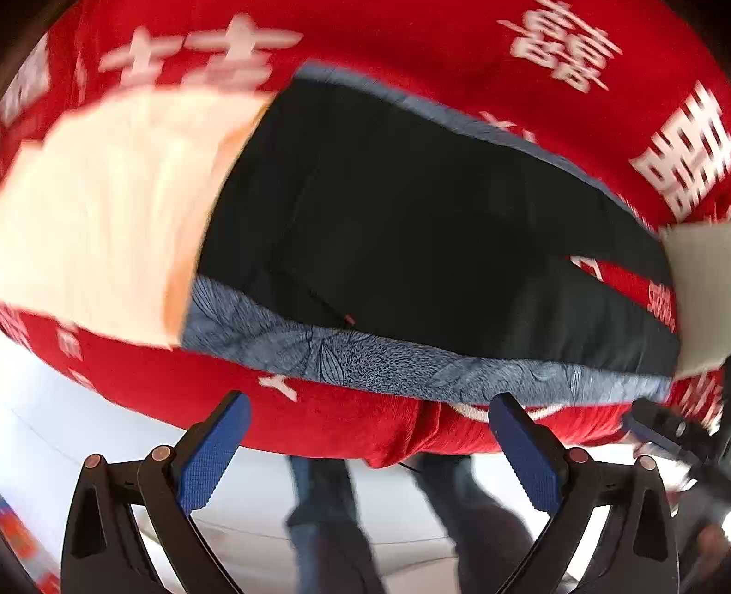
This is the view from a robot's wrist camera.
### In this picture, how far from the camera is the spot at pixel (305, 139)?
Roughly 24.2cm.

### How much is the distance from the spot at pixel (262, 328) to the spot at pixel (482, 407)?
Roughly 23.2cm.

### Let me check the distance from the spot at pixel (217, 344) to the spot at pixel (540, 420).
Roughly 35.7cm.

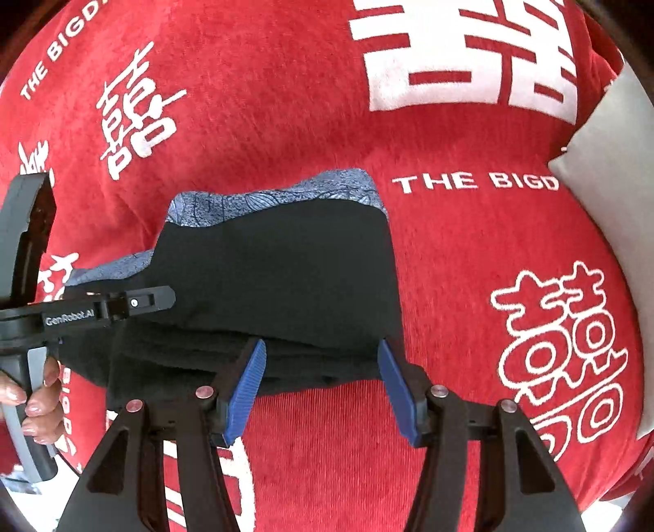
### In this picture, how far from the camera is the spot at pixel (250, 237)?
Roughly 18.3cm.

### How much is the distance from the spot at pixel (406, 202) to the spot at pixel (465, 343)?
Roughly 14.3cm.

### Let me check the distance from the spot at pixel (413, 475) to the spot at pixel (250, 237).
Roughly 21.1cm.

